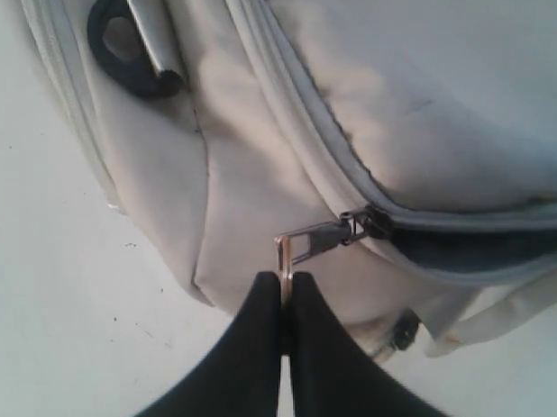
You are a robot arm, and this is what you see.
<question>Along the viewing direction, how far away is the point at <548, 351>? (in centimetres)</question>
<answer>31.4 centimetres.</answer>
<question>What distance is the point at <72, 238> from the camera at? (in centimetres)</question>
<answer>36.1 centimetres.</answer>
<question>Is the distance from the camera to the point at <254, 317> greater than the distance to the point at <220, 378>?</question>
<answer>Yes.</answer>
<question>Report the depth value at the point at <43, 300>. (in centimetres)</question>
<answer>36.0 centimetres.</answer>
